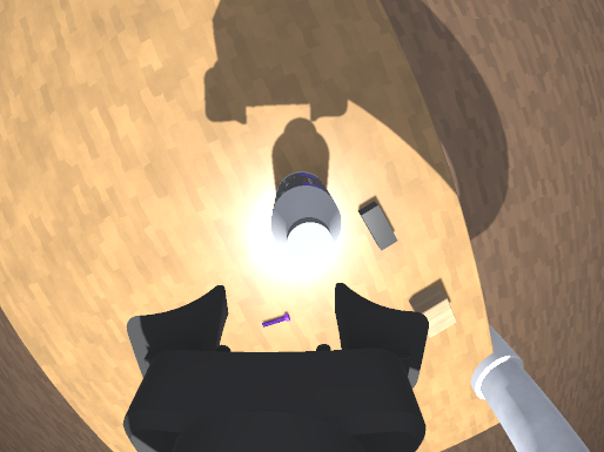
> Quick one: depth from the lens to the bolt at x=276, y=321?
16.4 inches
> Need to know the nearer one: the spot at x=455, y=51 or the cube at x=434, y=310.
the cube at x=434, y=310
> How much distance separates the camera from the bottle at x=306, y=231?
8.7 inches
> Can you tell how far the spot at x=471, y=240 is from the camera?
44.5 inches
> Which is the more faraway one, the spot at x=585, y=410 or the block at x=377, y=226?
the spot at x=585, y=410
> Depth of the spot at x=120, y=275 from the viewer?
15.8 inches
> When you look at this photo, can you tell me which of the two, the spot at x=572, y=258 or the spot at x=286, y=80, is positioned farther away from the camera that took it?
the spot at x=572, y=258
